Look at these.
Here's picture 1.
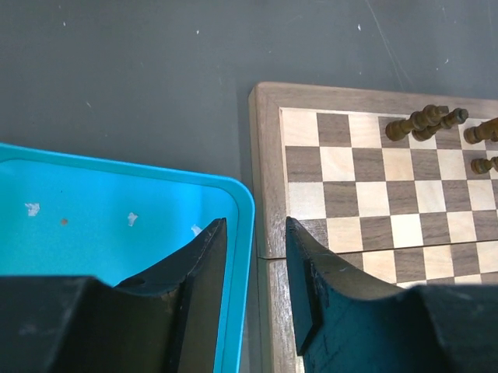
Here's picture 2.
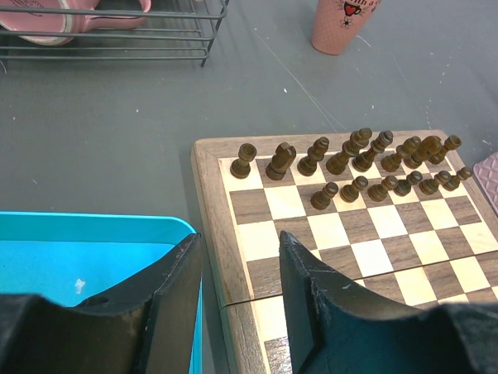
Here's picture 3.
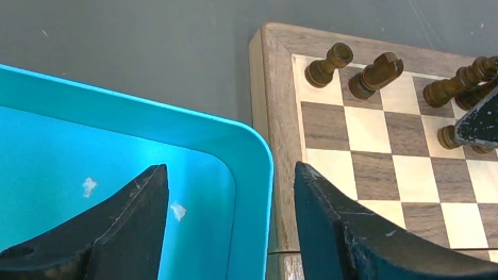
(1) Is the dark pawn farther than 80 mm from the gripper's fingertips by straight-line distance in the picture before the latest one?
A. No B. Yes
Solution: B
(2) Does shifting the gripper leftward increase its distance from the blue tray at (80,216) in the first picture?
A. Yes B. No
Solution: B
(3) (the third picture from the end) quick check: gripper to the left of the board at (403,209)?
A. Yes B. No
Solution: A
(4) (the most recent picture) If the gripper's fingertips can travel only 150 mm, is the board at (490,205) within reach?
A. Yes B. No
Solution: B
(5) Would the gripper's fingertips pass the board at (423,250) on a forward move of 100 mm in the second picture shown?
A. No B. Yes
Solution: B
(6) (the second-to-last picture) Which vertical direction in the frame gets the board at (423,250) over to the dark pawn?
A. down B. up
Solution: B
